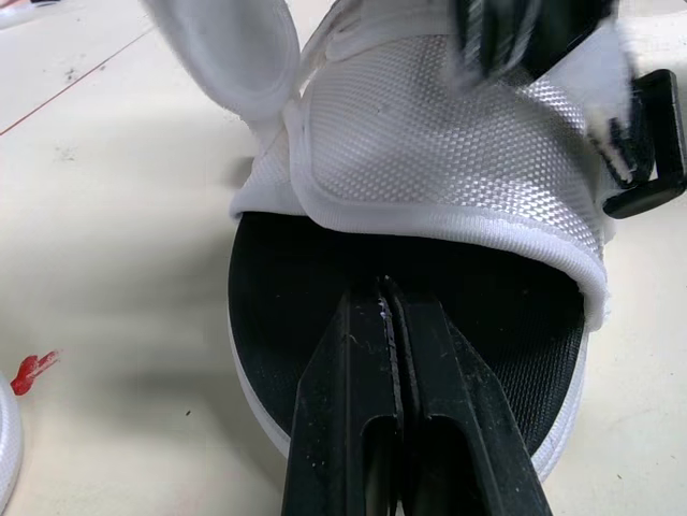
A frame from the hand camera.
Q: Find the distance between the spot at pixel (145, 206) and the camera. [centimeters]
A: I'd estimate 15.3 cm.
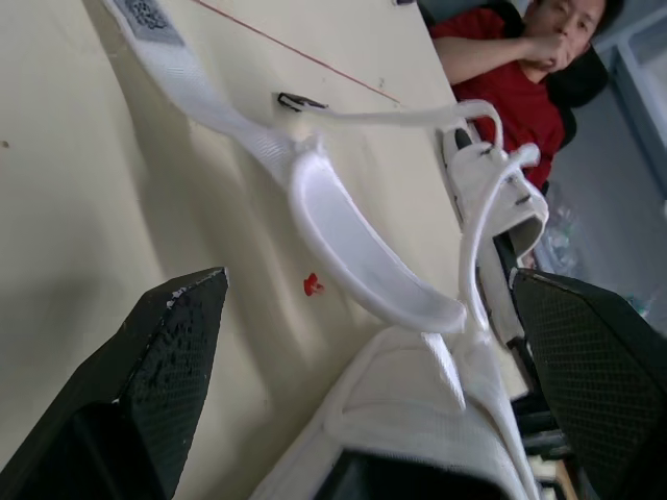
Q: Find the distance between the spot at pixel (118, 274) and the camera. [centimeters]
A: I'd estimate 10.6 cm.
